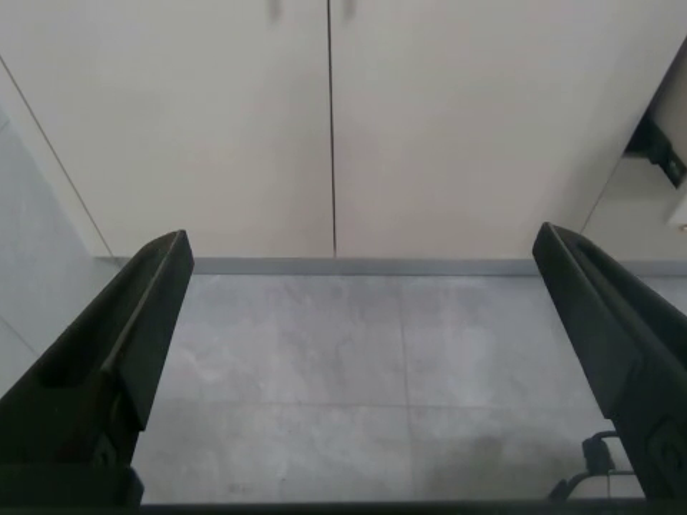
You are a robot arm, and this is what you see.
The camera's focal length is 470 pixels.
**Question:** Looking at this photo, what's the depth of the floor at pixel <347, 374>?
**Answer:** 884 mm

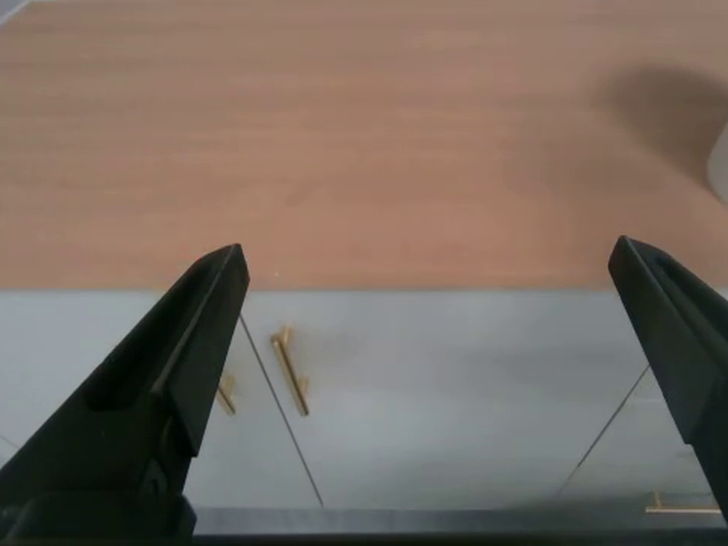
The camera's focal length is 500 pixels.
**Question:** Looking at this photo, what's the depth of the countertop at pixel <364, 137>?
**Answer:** 509 mm

